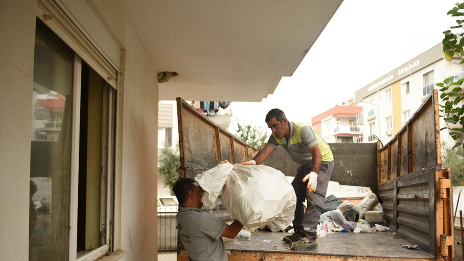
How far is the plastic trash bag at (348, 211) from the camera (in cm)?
566.8
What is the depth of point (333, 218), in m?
5.074
